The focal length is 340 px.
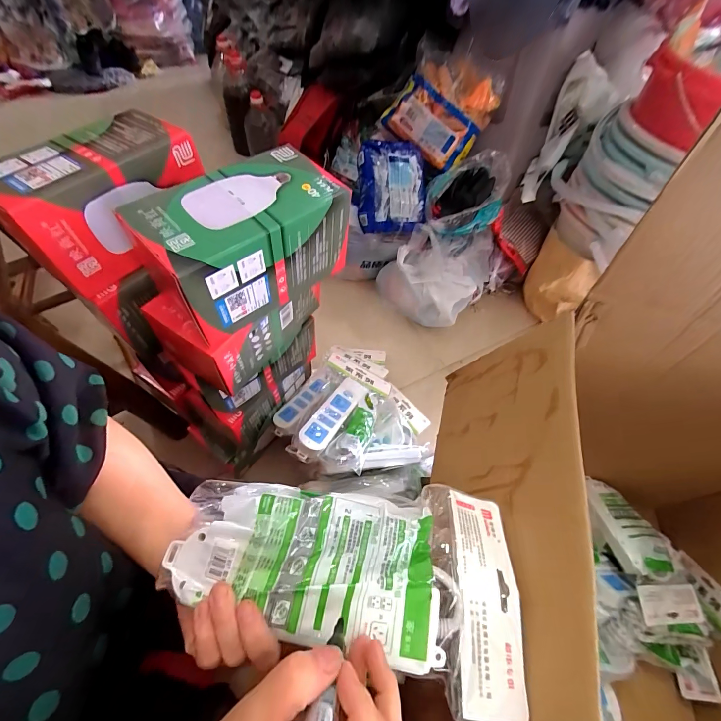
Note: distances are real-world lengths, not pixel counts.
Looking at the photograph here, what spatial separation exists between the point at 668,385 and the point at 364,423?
0.472 meters

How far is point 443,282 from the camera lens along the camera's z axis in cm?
96.5

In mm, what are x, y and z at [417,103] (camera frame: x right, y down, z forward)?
(153, -689, 925)

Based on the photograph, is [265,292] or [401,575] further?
[265,292]

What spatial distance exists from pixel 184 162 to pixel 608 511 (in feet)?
3.021

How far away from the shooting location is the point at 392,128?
3.156ft

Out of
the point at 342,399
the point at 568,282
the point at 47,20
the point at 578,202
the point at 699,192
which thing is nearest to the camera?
the point at 699,192

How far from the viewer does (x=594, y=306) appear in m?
0.437

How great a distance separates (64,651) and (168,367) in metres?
0.436

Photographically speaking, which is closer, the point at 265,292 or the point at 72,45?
the point at 265,292

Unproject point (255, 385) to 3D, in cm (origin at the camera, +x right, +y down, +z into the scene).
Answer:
(-18.2, 4.3, 59.8)

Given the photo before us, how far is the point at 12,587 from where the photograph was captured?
0.188m

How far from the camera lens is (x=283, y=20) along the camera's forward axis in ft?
4.342

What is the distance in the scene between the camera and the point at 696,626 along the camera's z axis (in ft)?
1.881

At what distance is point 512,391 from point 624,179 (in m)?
0.649

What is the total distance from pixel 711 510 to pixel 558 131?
97.7 cm

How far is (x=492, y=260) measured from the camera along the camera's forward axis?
108.3 centimetres

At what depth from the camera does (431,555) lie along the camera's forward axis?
277 mm

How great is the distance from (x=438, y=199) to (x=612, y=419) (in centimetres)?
69.9

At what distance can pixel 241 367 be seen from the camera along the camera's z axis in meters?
0.478

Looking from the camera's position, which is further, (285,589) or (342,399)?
(342,399)

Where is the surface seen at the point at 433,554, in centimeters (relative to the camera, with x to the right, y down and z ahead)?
(5.9, 15.5, 27.6)

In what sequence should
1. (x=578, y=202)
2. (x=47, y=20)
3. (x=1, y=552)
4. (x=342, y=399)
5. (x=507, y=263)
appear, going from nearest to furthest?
(x=1, y=552) → (x=342, y=399) → (x=578, y=202) → (x=507, y=263) → (x=47, y=20)
